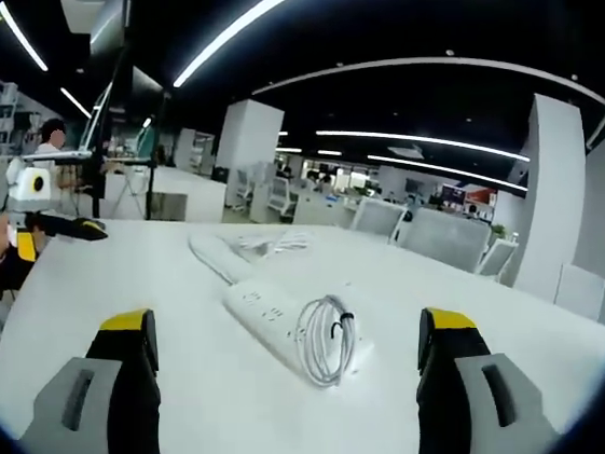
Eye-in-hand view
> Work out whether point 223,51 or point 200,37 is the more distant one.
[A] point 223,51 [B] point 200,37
[A]
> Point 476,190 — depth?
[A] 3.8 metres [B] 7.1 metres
[A]
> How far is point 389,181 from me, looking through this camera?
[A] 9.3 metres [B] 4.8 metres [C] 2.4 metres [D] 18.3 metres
[B]
